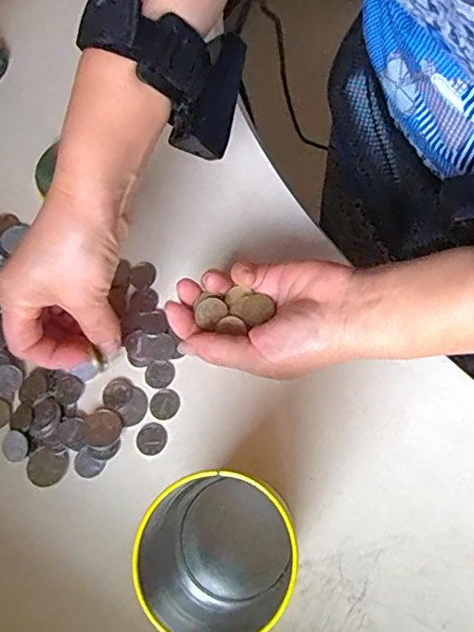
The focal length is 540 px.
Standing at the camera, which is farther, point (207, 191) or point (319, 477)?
point (207, 191)

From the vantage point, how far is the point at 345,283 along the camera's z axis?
285mm

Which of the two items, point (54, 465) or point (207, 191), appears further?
point (207, 191)

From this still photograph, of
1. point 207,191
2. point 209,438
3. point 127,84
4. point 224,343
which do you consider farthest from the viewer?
point 207,191

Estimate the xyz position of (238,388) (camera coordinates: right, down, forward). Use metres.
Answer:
(0.001, 0.046, 0.346)

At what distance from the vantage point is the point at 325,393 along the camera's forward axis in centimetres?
33.9

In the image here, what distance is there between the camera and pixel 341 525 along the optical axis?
31.8cm

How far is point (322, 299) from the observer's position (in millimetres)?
288

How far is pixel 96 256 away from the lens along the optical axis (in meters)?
0.28

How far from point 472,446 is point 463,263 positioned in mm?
131

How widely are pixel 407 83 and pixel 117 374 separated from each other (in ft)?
0.88

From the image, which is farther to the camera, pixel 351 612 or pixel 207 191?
pixel 207 191

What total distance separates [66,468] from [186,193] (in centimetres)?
20.1

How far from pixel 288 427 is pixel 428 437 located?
8.6 centimetres

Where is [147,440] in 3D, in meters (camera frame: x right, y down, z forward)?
(-0.055, 0.077, 0.341)

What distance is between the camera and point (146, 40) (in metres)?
0.25

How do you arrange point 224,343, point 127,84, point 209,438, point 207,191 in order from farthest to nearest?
point 207,191 > point 209,438 > point 224,343 > point 127,84

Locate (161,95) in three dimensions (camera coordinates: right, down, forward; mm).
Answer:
(-39, -115, 278)

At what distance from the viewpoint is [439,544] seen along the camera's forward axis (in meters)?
0.31

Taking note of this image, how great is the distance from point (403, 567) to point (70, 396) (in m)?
0.23

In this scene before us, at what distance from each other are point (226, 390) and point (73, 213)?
14.4 cm

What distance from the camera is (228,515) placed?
0.32m

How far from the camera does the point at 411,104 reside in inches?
13.66
